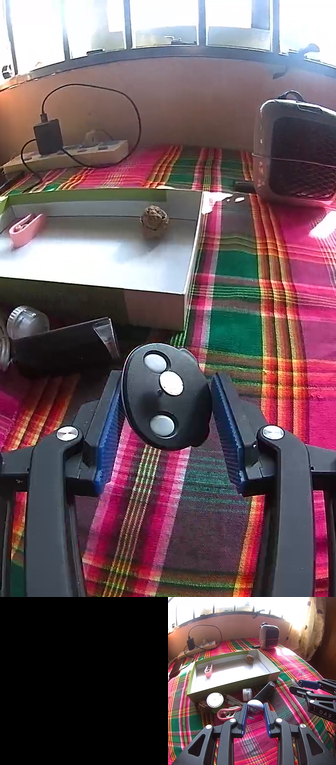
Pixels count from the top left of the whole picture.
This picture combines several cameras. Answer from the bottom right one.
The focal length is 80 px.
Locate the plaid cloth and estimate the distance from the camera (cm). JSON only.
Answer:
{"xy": [294, 664], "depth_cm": 31.7}

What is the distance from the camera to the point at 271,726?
67 mm

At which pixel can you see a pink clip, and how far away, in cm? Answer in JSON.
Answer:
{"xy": [208, 671], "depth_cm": 22.8}

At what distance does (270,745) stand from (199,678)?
0.259 metres

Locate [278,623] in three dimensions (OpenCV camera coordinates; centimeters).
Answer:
(22.6, -50.8, 53.3)

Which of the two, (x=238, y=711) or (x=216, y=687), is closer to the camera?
(x=238, y=711)

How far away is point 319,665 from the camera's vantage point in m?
0.635

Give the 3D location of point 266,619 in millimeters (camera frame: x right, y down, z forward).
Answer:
(109, -485, 480)

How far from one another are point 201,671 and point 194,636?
363mm

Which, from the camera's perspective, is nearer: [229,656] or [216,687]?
[216,687]

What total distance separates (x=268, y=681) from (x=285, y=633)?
2.255ft

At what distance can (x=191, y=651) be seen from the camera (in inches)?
12.94

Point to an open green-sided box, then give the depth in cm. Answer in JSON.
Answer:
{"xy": [234, 686], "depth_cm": 17.3}

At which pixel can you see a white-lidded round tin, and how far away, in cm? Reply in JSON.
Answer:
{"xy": [215, 700], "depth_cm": 13.5}

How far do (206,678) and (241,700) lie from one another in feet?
0.428

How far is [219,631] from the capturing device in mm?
429

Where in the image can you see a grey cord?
[233,701]

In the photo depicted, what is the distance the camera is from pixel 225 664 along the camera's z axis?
265 millimetres

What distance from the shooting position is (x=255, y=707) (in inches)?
4.12

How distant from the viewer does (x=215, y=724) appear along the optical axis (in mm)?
129

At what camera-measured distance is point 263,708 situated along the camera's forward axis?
0.107 m

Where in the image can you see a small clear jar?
(247,694)

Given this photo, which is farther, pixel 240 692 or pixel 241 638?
pixel 241 638
